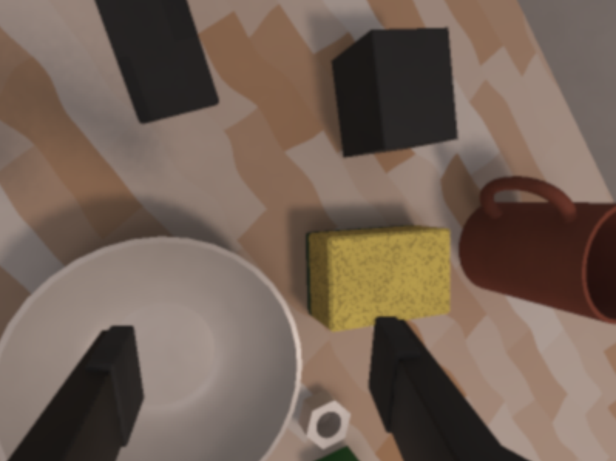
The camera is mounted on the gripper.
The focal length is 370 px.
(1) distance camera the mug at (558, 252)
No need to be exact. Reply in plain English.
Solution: The camera is separated from the mug at (558, 252) by 26 centimeters.
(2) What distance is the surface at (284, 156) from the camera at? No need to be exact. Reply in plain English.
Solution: The estimated depth of the surface at (284, 156) from the camera is 27 centimeters.
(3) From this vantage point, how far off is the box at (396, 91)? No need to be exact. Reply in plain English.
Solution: Relative to the camera, the box at (396, 91) sits at a depth of 23 centimeters.
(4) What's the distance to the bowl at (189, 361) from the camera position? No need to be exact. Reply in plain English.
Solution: In this image, the depth of the bowl at (189, 361) is roughly 25 centimeters.
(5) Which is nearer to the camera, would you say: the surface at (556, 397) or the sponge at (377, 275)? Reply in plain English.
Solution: When the surface at (556, 397) and the sponge at (377, 275) are compared by distance to the camera, the closer is the sponge at (377, 275).
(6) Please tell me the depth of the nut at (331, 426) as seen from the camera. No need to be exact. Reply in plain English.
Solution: From where the picture was taken, the nut at (331, 426) is about 29 centimeters away.
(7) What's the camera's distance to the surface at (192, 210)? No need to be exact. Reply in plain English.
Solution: In camera coordinates, the surface at (192, 210) has a depth of 24 centimeters.
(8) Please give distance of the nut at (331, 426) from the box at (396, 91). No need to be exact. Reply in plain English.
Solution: In the real scene, the nut at (331, 426) and the box at (396, 91) are separated by 24 centimeters, point to point.
